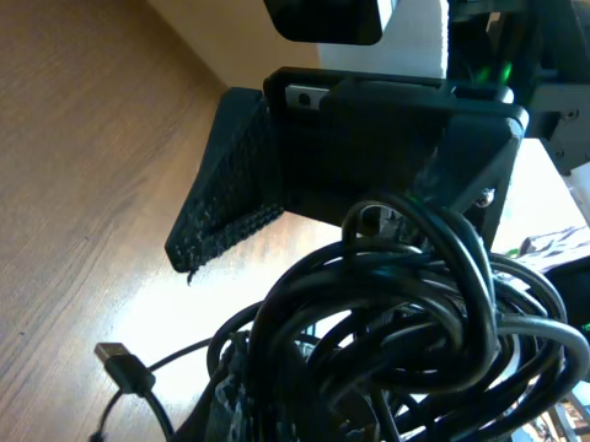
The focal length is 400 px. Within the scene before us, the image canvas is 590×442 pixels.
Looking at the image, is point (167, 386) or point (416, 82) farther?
point (167, 386)

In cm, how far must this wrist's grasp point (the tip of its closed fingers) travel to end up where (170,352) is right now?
42.0

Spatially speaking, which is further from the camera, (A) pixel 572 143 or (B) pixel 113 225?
(B) pixel 113 225

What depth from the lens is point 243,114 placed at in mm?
163

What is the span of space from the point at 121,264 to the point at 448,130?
16.94 inches

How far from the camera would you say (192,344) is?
0.500 meters

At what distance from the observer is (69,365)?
1.228 feet

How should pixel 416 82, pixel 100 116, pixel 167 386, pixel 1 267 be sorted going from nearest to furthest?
pixel 416 82 < pixel 1 267 < pixel 167 386 < pixel 100 116

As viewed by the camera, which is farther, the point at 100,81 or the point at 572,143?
the point at 100,81

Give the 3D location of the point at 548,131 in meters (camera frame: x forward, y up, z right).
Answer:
(0.210, 0.045, 0.129)

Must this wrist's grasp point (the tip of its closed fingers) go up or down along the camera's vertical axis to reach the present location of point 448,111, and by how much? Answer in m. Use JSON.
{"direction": "up", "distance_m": 0.071}

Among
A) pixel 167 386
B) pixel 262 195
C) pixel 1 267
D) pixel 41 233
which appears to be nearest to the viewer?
pixel 262 195

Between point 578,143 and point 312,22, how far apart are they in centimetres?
16.1

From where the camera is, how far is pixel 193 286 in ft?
1.778

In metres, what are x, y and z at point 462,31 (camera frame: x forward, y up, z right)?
(0.207, 0.097, 0.085)

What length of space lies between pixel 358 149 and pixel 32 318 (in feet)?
1.190

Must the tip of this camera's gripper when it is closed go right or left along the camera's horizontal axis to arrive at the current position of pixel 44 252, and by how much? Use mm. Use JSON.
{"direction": "left", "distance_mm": 255}

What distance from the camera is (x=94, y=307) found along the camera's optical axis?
0.418 meters

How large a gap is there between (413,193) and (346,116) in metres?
0.051

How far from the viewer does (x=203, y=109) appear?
73.8 centimetres

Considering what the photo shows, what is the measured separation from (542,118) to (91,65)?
1.891 ft

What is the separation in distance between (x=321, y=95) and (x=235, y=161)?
0.157 ft

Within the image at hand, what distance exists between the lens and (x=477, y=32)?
213 millimetres

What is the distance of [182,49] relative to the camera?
2.518ft

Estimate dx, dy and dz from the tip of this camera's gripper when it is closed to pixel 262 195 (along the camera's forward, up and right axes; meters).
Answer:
(0.089, 0.045, -0.009)

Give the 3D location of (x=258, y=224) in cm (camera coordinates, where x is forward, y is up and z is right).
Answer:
(18.7, -0.1, -1.7)

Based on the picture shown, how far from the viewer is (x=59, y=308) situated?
0.388 m
